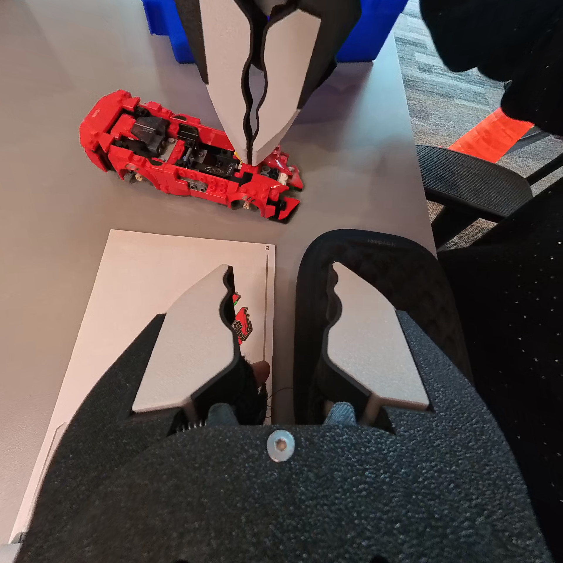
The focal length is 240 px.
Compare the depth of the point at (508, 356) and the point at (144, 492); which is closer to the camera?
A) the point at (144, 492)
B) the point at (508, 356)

A

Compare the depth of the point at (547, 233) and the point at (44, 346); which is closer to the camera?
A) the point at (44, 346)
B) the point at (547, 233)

A

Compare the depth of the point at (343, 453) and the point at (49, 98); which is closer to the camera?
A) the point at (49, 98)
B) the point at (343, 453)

B

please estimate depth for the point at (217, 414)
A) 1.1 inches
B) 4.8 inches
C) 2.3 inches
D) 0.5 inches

C

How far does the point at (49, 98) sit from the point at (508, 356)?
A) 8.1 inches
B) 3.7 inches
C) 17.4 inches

C

